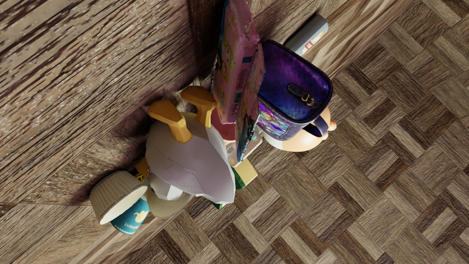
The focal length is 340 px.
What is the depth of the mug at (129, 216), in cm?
90.7
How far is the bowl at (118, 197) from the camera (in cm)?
69.1
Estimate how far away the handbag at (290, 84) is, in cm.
74.0
